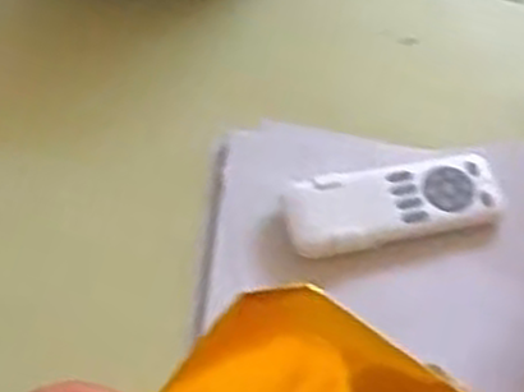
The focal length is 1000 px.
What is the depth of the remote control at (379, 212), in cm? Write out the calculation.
Opposite edges: (283, 225), (497, 182)
Real size parallel to the image plane ≈ 12.4 cm
Size in the image = sqrt((497 - 283)^2 + (225 - 182)^2) = 218 px
Depth = focal length * real size / size in the image = 1000 * 12.4 / 218 = 56.9 cm
